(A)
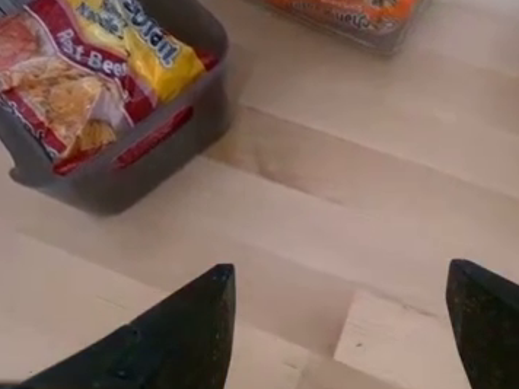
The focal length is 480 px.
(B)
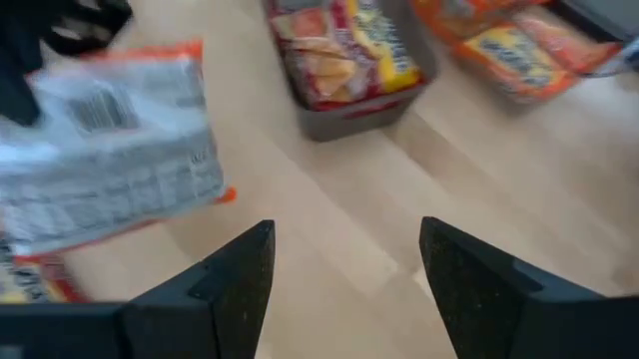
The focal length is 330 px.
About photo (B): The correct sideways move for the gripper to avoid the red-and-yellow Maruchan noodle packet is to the left.
